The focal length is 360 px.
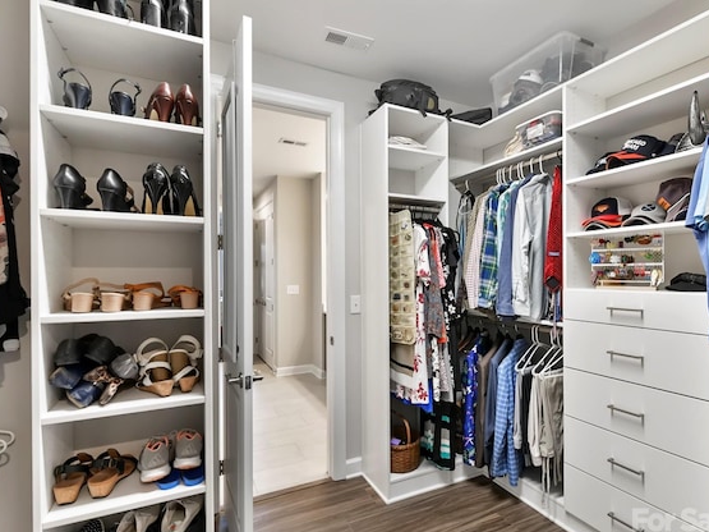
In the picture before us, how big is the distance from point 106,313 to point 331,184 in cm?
144

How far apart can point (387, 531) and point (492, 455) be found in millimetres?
700

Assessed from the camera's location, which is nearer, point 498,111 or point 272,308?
point 498,111

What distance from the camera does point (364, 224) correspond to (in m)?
2.26

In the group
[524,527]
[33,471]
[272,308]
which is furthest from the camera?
[272,308]

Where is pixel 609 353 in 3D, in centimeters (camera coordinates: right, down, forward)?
(112, 38, 154)

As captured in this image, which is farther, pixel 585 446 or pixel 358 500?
pixel 358 500

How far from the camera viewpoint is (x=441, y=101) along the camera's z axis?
2.64m

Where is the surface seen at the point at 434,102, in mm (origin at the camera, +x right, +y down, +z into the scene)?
(495, -994, 2215)

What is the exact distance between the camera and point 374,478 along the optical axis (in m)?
2.09

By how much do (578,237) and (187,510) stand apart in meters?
2.05

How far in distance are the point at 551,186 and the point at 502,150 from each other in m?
0.75

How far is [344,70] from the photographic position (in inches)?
89.1

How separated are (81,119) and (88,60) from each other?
41cm

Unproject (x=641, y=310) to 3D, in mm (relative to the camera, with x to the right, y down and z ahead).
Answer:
(1170, 181, 1443)

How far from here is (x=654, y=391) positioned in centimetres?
140

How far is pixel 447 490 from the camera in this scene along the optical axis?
2.08m

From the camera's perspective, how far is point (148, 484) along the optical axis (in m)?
1.23

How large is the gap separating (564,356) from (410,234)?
3.25 ft

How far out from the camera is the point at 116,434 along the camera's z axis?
1.43 metres

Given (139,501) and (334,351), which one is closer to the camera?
(139,501)

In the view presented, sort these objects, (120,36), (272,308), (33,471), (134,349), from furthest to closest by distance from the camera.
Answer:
(272,308)
(134,349)
(120,36)
(33,471)

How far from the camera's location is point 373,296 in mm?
2146
